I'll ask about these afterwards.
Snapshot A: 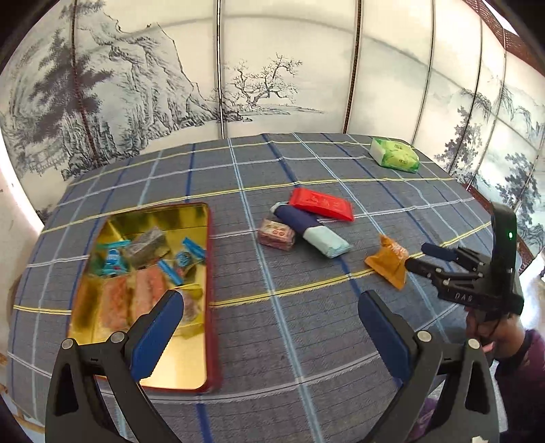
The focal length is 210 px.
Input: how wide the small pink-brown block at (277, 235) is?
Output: Best guess: 35 millimeters.
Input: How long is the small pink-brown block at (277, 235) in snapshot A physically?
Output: Around 51 millimeters, longest side.
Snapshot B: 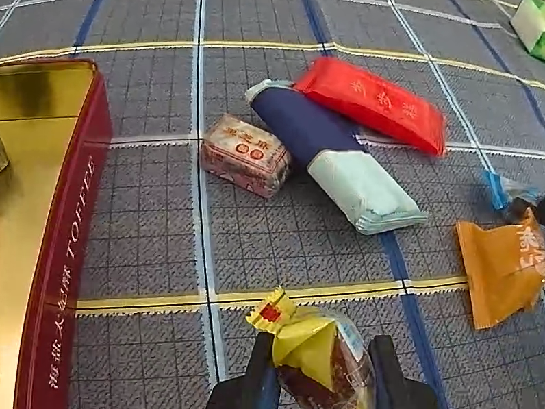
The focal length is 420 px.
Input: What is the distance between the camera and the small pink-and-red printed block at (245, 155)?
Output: 219 millimeters.
